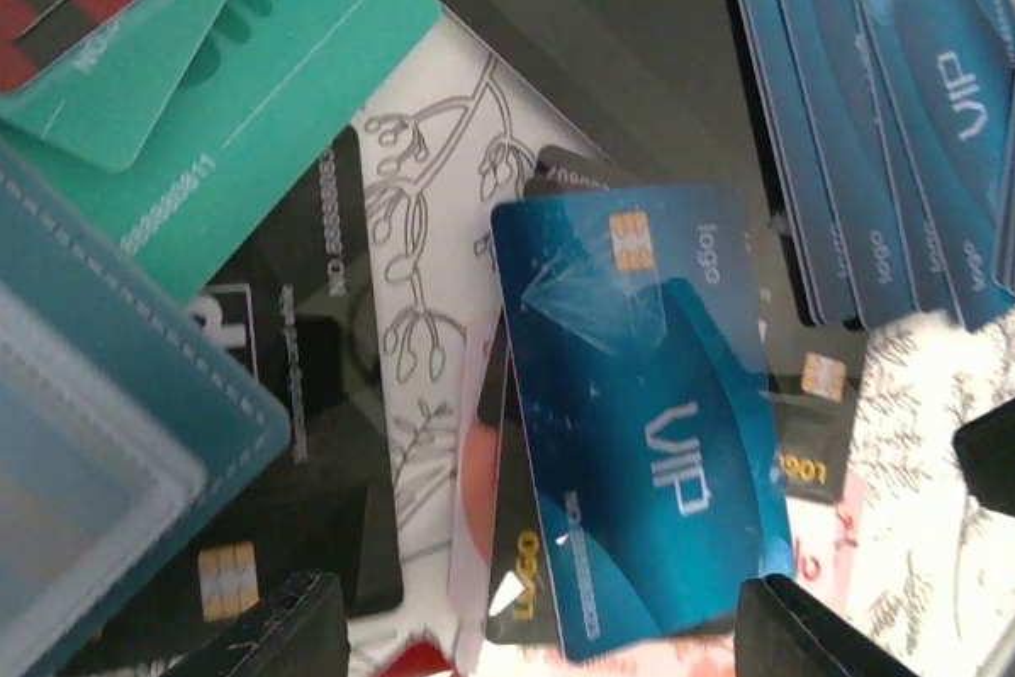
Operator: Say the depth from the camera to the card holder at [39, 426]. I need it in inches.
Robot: 3.7
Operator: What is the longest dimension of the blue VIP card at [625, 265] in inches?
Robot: 3.4
